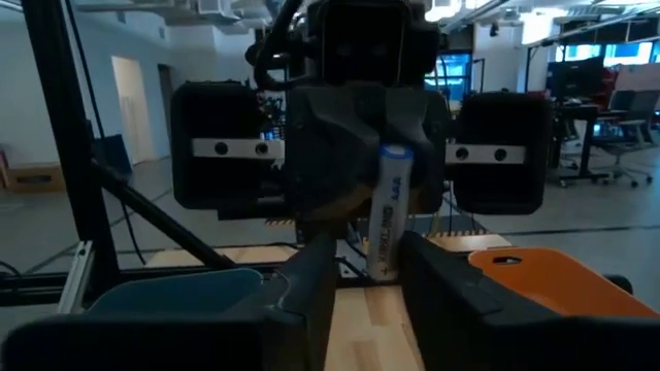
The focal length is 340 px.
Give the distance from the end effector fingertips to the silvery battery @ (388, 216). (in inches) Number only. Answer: 0.6
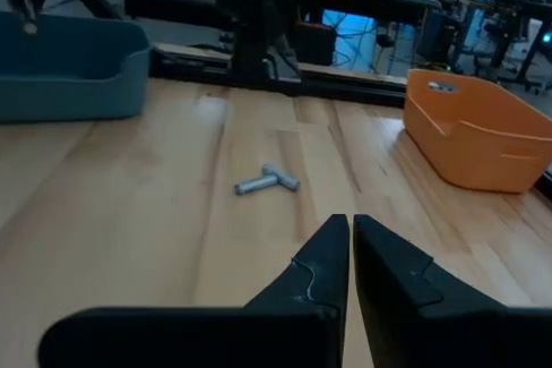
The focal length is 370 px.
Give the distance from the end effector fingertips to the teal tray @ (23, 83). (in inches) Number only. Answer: 15.1
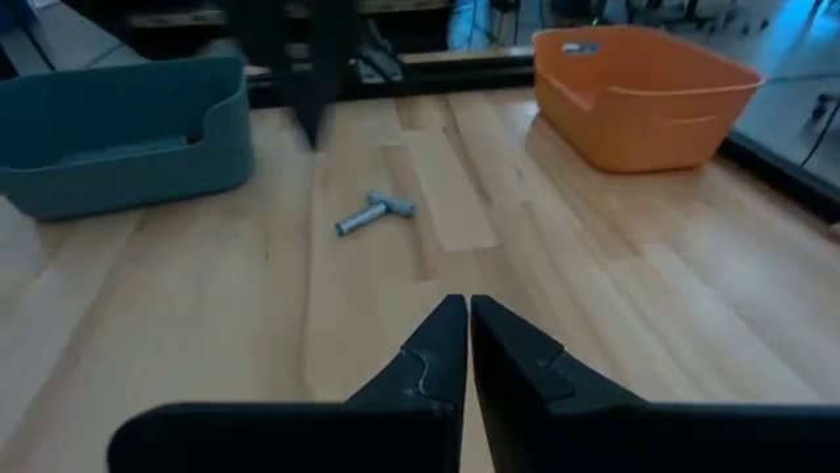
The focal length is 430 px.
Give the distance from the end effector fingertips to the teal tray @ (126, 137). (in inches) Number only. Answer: 17.6
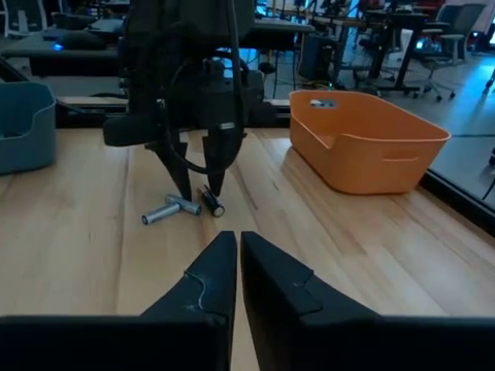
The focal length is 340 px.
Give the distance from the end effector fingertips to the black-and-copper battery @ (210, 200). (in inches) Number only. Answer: 10.0
